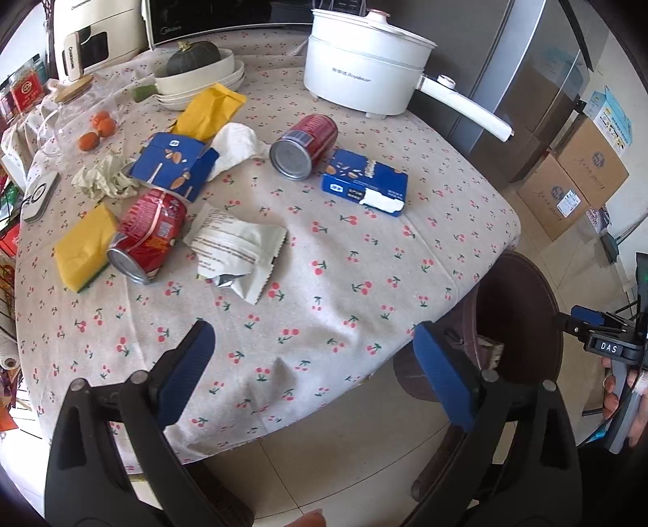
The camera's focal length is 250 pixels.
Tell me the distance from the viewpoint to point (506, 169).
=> about 67.8 centimetres
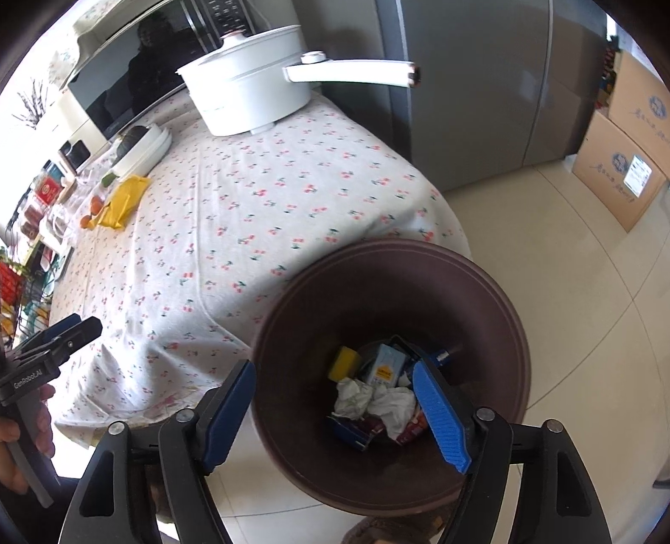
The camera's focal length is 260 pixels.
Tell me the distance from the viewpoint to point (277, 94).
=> about 35.6 centimetres
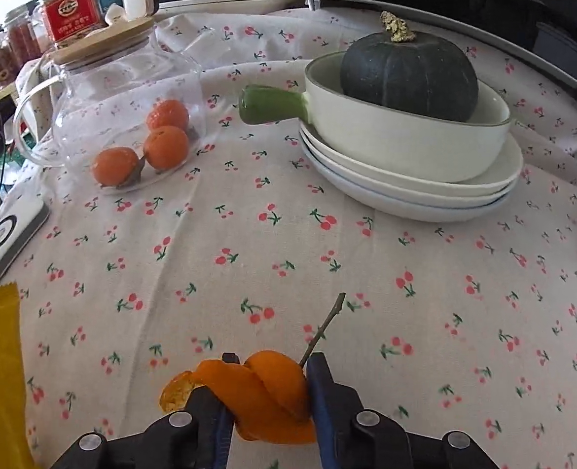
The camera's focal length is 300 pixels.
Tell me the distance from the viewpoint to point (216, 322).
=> about 15.0 centimetres
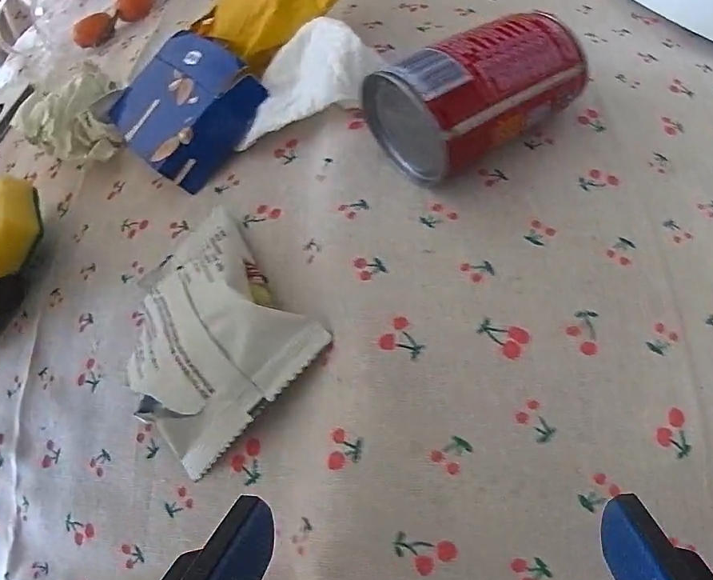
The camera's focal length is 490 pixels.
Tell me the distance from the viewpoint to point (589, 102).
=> about 21.3 centimetres
